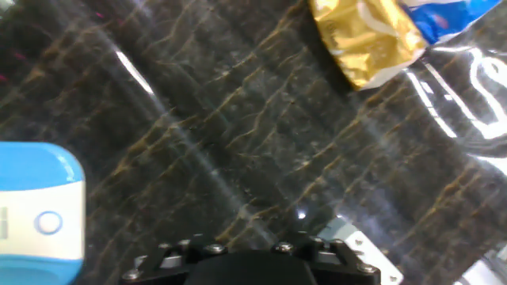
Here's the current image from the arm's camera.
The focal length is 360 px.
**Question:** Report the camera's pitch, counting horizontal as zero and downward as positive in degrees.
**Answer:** 88

